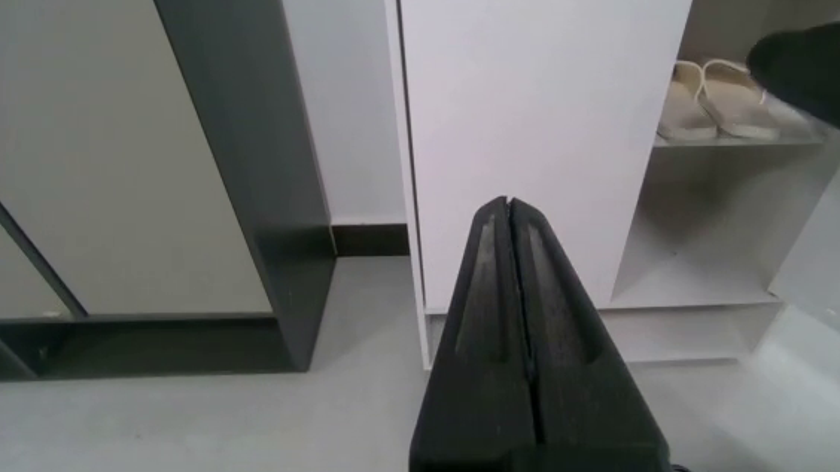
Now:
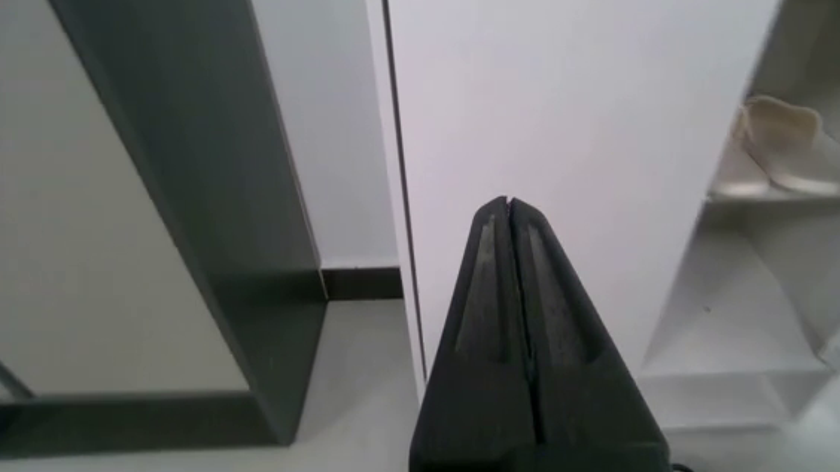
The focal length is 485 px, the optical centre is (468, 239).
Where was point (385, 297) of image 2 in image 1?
[388, 254]
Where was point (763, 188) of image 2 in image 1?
[712, 133]
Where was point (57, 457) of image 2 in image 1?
[102, 381]
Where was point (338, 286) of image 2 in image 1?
[347, 243]
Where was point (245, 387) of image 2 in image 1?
[268, 312]
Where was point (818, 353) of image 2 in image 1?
[767, 288]
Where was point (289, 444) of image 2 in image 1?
[305, 371]
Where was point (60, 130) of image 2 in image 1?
[133, 70]
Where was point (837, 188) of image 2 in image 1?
[775, 133]
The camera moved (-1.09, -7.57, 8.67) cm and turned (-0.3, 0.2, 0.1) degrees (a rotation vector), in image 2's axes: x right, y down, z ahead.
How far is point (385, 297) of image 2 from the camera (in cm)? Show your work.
Match in image 1: (388, 254)
Lens distortion: small
Corrected for the turn = (388, 254) rotated by (0.3, -0.2, -0.1) degrees = (386, 252)
Disparity in y = 252 − 297 = -45 px
Pixels from centre = 252 − 239 = 13 px
Depth = (focal length × move down − pixels from centre × move ahead) / disparity = (485 × (-7.57) − 13 × 8.67) / (-45) = (-3671.45 − 112.71) / (-45) = -3784.16 / (-45) = 84.1 cm
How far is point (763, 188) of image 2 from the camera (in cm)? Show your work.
Match in image 1: (712, 133)
Lens distortion: small
Corrected for the turn = (712, 133) rotated by (0.3, -0.2, -0.1) degrees = (710, 130)
Disparity in y = 130 − 188 = -58 px
Pixels from centre = 130 − 239 = -109 px
Depth = (focal length × move down − pixels from centre × move ahead) / disparity = (485 × (-7.57) − (-109) × 8.67) / (-58) = (-3671.45 − (-945.03)) / (-58) = -2726.42 / (-58) = 47.0 cm
